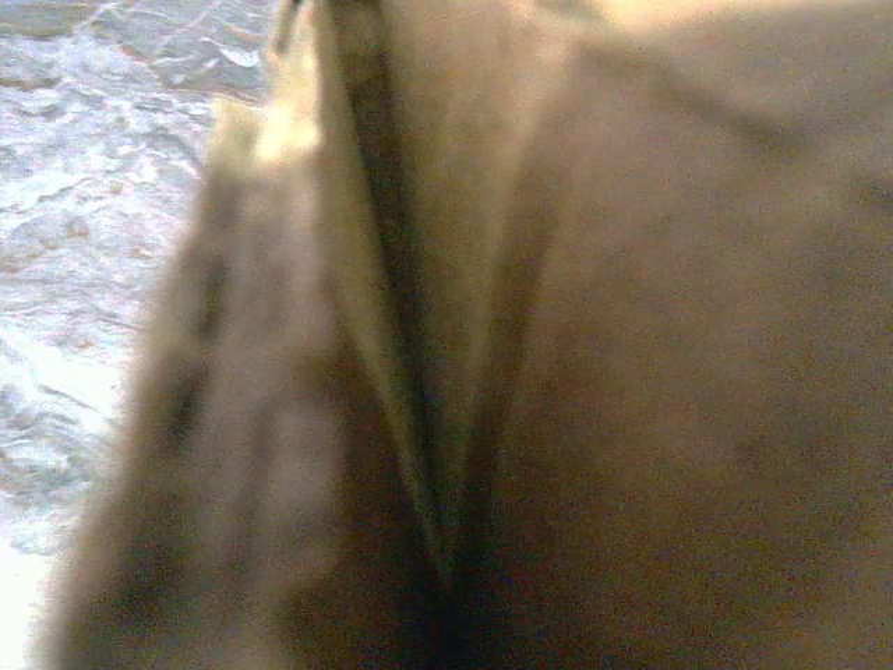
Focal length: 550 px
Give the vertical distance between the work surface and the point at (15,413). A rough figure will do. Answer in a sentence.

The point at (15,413) is 0 cm above the work surface.

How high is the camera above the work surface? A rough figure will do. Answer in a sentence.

The lens's height over the work surface is 33 cm.

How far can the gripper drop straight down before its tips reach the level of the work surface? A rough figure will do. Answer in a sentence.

To bring its tips level with the work surface, the hand must descend 23 cm.

